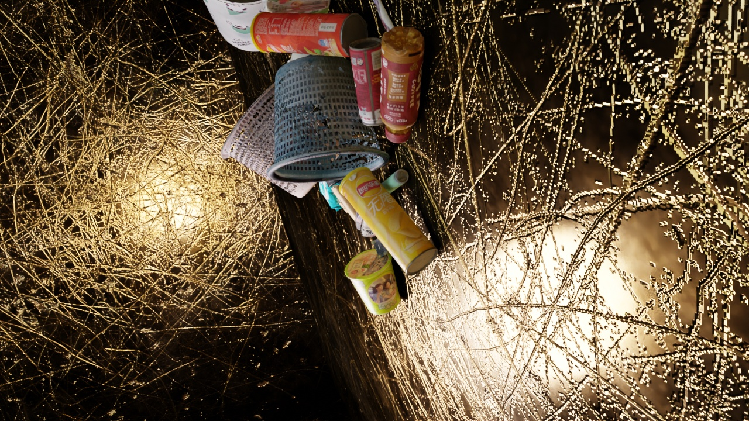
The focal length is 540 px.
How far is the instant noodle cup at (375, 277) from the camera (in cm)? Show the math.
Opposite edges: (359, 253), (395, 307)
Physical size across the line of sight ≈ 15.0 cm
Size in pixels = √((395 − 359)² + (307 − 253)²) = 65 px
Depth = focal length × physical size ÷ size in pixels = 540 × 15.0 ÷ 65 = 124.6 cm
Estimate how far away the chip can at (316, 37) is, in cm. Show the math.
Opposite edges: (250, 33), (367, 35)
Physical size across the line of sight ≈ 20.1 cm
Size in pixels = √((367 − 250)² + (35 − 33)²) = 117 px
Depth = focal length × physical size ÷ size in pixels = 540 × 20.1 ÷ 117 = 92.8 cm
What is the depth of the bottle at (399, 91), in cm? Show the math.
Opposite edges: (401, 26), (399, 143)
Physical size across the line of sight ≈ 16.7 cm
Size in pixels = √((401 − 399)² + (143 − 26)²) = 117 px
Depth = focal length × physical size ÷ size in pixels = 540 × 16.7 ÷ 117 = 77.1 cm
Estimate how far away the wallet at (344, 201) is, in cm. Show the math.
Opposite edges: (332, 186), (355, 221)
Physical size across the line of sight ≈ 10.6 cm
Size in pixels = √((355 − 332)² + (221 − 186)²) = 42 px
Depth = focal length × physical size ÷ size in pixels = 540 × 10.6 ÷ 42 = 136.3 cm
